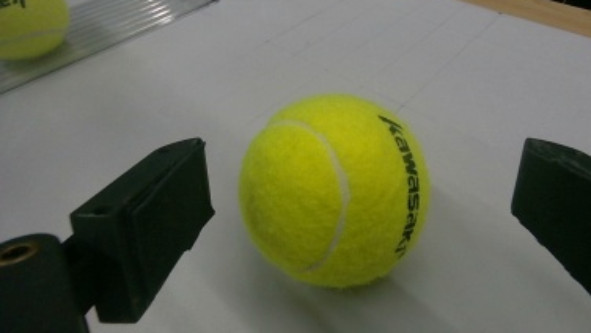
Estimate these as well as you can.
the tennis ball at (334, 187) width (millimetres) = 59
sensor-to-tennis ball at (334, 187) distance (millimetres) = 92
